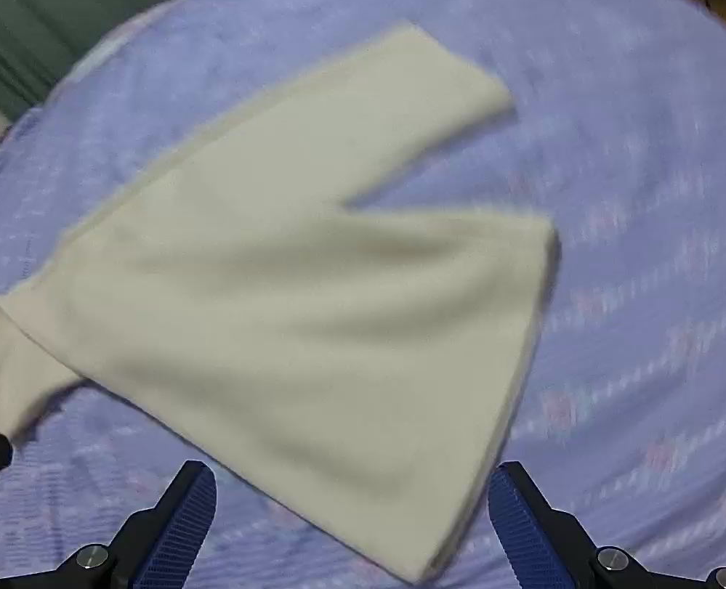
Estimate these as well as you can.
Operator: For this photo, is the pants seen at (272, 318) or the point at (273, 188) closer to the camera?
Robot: The pants seen at (272, 318)
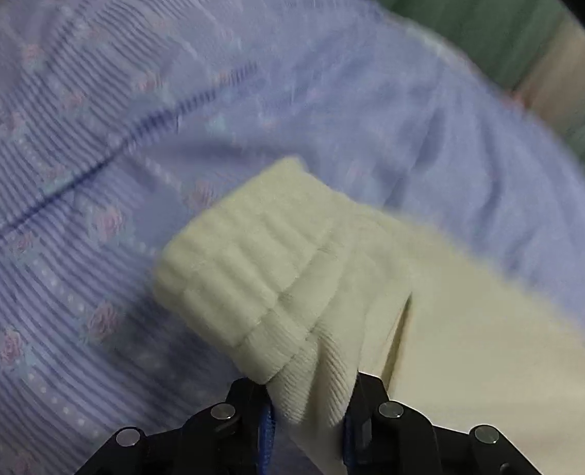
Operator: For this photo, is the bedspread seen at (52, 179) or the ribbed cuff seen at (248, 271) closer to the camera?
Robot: The ribbed cuff
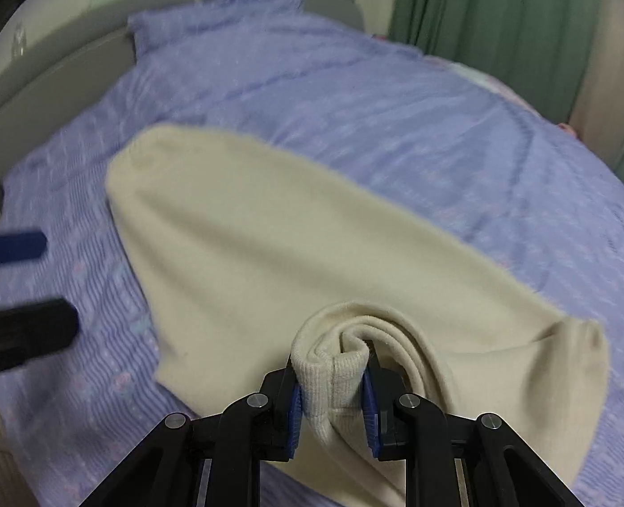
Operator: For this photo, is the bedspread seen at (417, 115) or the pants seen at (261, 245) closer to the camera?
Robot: The pants
